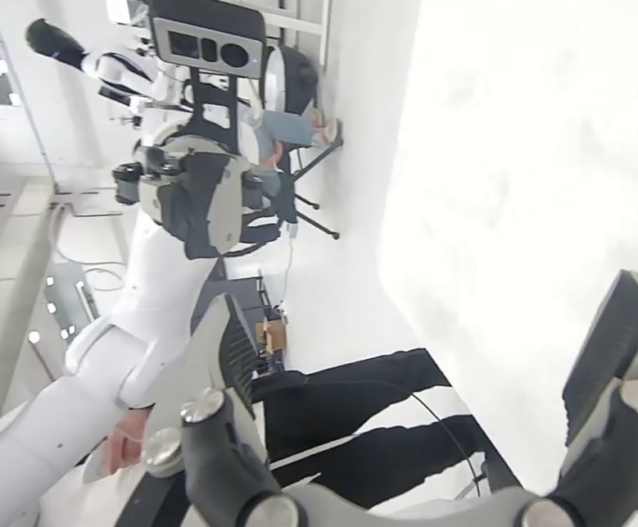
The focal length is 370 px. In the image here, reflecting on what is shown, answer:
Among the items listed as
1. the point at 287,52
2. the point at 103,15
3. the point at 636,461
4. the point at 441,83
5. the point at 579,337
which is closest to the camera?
the point at 636,461

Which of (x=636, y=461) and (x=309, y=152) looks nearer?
(x=636, y=461)

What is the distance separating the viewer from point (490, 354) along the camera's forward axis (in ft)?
1.168

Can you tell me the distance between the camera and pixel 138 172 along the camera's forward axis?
0.909ft

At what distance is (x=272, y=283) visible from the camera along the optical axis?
199.17 inches

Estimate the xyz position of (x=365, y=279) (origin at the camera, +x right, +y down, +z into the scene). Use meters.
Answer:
(0.322, 0.102, 2.334)

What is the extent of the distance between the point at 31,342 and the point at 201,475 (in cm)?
663.8

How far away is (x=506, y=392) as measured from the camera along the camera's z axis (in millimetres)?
338

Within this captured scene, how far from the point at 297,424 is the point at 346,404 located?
0.131m

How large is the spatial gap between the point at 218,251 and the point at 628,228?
276 millimetres

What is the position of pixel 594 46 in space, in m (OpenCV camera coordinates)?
(0.193, -0.155, 0.220)

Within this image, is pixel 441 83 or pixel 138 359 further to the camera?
pixel 138 359

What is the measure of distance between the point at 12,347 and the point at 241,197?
20.420 feet

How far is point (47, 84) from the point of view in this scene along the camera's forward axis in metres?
5.797

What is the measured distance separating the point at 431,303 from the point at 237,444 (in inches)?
16.06

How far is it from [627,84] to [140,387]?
579 mm

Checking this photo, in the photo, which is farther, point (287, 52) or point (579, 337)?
point (287, 52)

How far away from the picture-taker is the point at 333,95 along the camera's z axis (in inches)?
96.60

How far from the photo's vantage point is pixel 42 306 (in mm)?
5821

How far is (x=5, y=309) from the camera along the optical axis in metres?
5.564

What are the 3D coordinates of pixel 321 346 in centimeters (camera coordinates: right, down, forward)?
(6.6, 76.5, 344.6)

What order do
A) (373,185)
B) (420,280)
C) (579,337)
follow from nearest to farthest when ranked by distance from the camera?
(579,337) < (420,280) < (373,185)

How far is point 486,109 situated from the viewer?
0.330m
